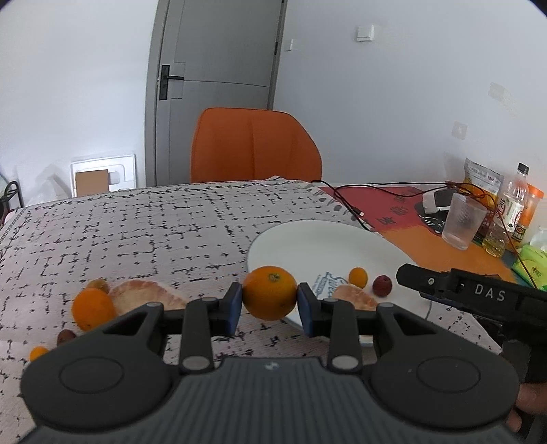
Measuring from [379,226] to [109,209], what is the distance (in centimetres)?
50.2

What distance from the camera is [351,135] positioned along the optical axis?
42.75 inches

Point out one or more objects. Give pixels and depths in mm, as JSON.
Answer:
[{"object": "white plate", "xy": [307, 239], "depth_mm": 329}, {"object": "patterned cloth", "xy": [137, 232], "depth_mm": 323}]

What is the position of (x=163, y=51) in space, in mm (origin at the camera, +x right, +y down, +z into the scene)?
(-664, -1089, 1180)

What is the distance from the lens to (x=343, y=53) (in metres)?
1.001

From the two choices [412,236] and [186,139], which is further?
[186,139]

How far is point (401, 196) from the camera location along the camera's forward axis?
66.6cm

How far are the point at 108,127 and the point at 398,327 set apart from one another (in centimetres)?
173.8

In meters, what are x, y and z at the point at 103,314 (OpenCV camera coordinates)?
(-0.141, 0.072, 0.172)

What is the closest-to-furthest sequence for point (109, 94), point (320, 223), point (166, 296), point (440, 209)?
point (166, 296) < point (320, 223) < point (440, 209) < point (109, 94)

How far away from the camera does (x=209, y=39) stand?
4.139 ft

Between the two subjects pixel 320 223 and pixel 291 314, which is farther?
pixel 320 223

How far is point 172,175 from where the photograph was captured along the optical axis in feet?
5.310

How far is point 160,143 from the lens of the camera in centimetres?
147.6

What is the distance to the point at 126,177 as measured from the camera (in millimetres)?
1451

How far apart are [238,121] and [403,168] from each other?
633mm

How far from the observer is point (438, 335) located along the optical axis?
63mm

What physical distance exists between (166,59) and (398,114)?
1348mm
